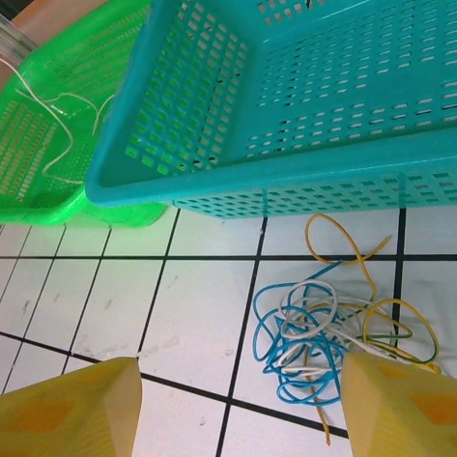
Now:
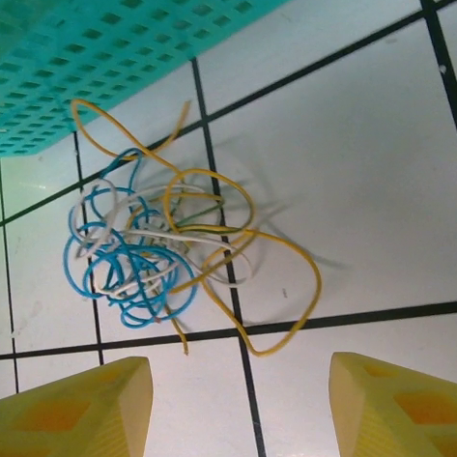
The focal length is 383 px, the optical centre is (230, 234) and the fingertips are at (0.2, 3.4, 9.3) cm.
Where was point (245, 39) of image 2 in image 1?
out of view
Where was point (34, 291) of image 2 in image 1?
[175, 326]
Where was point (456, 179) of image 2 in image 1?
out of view
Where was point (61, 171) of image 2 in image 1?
[240, 240]
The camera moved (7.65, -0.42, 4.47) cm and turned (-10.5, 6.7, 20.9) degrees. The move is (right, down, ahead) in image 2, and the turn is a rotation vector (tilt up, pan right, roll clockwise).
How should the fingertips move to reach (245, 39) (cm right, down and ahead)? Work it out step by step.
Match in image 1: out of view, so can't triangulate
Depth ≈ 17.2 cm
Right of the camera = (x - centre x) · depth / focal length = (245 - 230) · 17.2 / 383 = 0.7 cm
Down from the camera = (y - centre y) · depth / focal length = (39 - 234) · 17.2 / 383 = -8.8 cm
From the fingertips = (right, down, depth) - fingertips = (0.7, -8.8, 17.2) - (0.2, 3.4, 9.3) = (0.5, -12.2, 7.9) cm
Between the fingers? no
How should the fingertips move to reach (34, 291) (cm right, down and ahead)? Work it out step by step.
Match in image 1: (175, 326)
Lens distortion: small
With the camera's turn undone = (175, 326) rotated by (10.5, -6.7, -20.9) degrees = (155, 278)
Parallax in x = 155 - 34 = 121 px
Pixels from centre = 155 - 230 = -75 px
Depth = (focal length · move right - pixels from centre · move ahead) / parallax = (383 · 7.65 - (-75) · 4.47) / 121 = (2929.95 - (-335.25)) / 121 = 3265.2 / 121 = 27.0 cm
Right of the camera = (x - centre x) · depth / focal length = (34 - 230) · 27.0 / 383 = -13.8 cm
Down from the camera = (y - centre y) · depth / focal length = (291 - 234) · 27.0 / 383 = 4.0 cm
From the fingertips = (right, down, depth) - fingertips = (-13.8, 4.0, 27.0) - (0.2, 3.4, 9.3) = (-14.0, 0.6, 17.7) cm
Between the fingers? no
